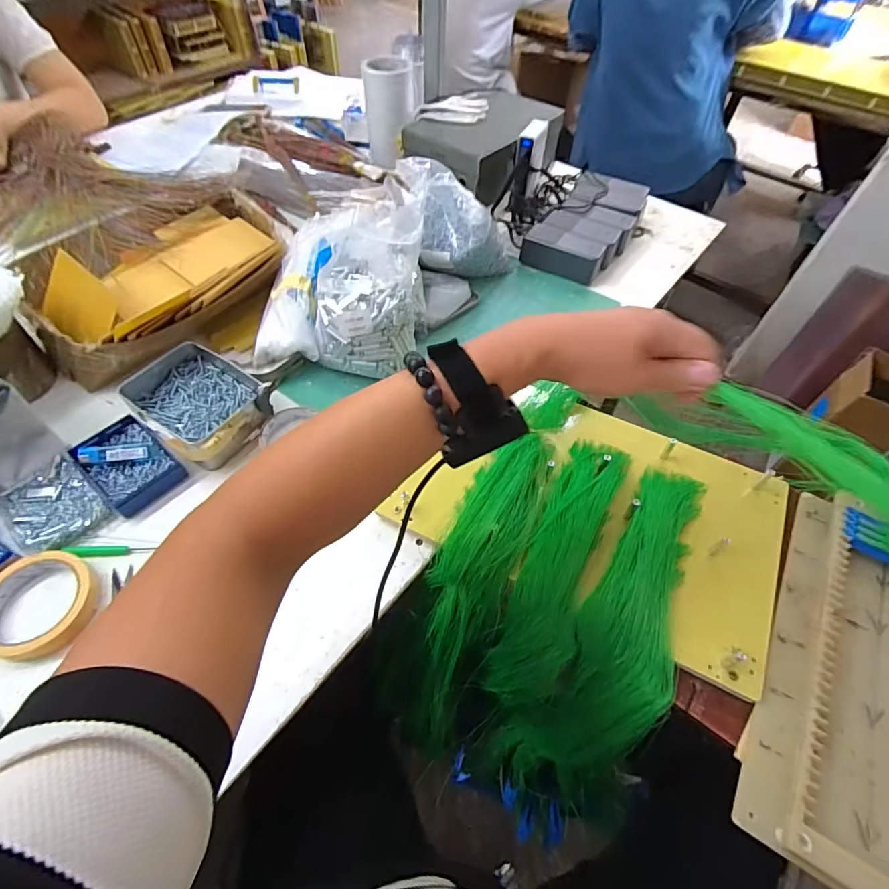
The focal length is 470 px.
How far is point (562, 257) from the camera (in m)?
0.748
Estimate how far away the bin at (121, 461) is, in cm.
54.4
